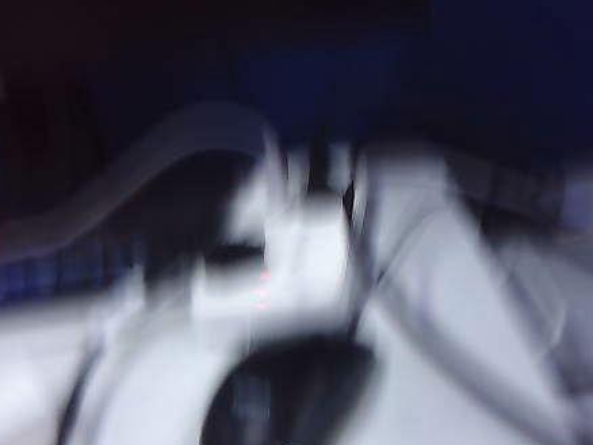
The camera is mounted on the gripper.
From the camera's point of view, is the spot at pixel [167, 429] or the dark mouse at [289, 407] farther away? the spot at pixel [167, 429]
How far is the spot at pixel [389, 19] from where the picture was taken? approx. 405 mm
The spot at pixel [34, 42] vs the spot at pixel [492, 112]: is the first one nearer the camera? yes
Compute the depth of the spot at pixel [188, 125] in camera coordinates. approx. 587 mm
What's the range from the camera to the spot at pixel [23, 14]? approx. 413 mm
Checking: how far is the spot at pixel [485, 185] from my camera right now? approx. 550 mm
